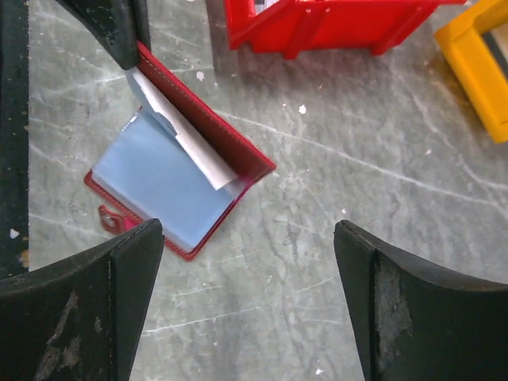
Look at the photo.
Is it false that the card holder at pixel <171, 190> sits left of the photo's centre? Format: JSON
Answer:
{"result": "no"}
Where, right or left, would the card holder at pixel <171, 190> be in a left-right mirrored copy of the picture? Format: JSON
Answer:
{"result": "right"}
